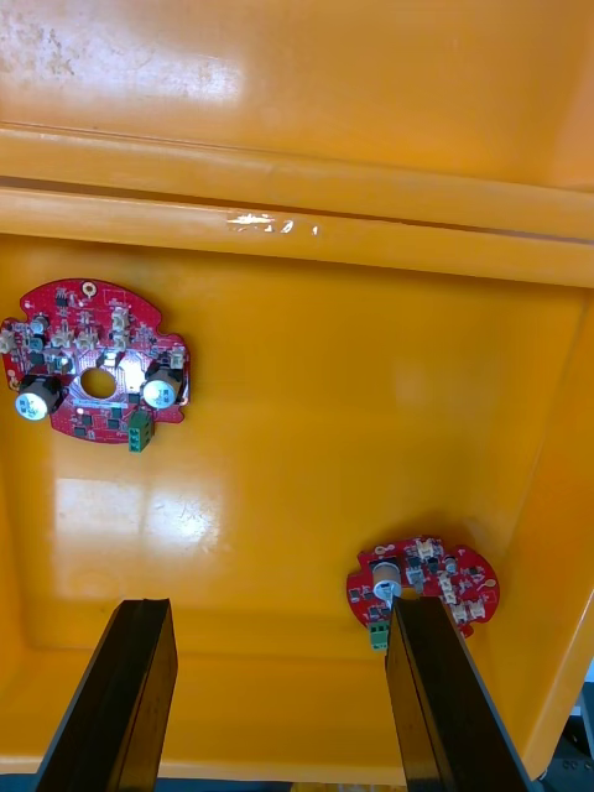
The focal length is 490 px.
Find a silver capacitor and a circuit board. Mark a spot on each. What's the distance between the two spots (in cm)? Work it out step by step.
Silver capacitor: at (161, 389), depth ≈ 22.6 cm
Circuit board: at (61, 334), depth ≈ 22.9 cm
Difference in the image plane ≈ 5.5 cm
Depth difference = 22.9 - 22.6 = 0.3 cm
Straight-line distance = √(difference in the image plane² + depth difference²) = √(5.5² + 0.3²) = 5.5 cm
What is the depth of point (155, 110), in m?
0.207
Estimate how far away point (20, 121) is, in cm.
20.8
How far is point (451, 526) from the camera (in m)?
0.290
